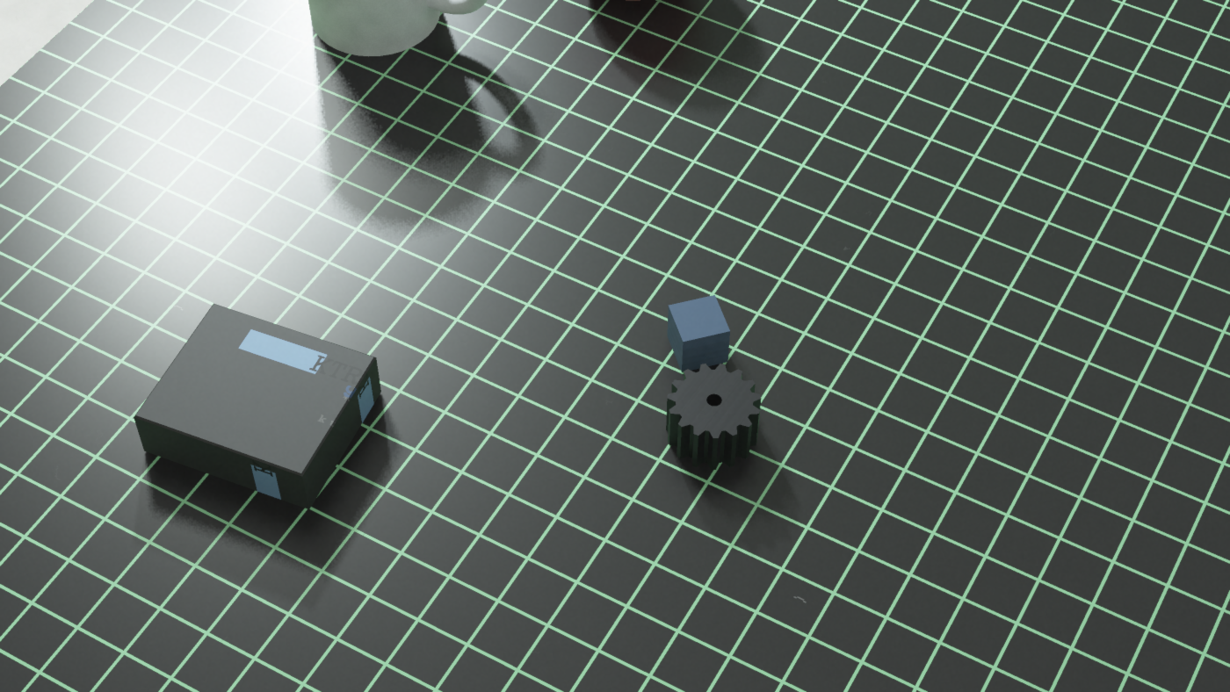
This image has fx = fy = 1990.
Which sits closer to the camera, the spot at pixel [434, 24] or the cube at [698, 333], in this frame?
Closer: the cube at [698, 333]
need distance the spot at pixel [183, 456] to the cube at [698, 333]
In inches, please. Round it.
approx 9 inches
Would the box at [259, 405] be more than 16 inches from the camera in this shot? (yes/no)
Yes.
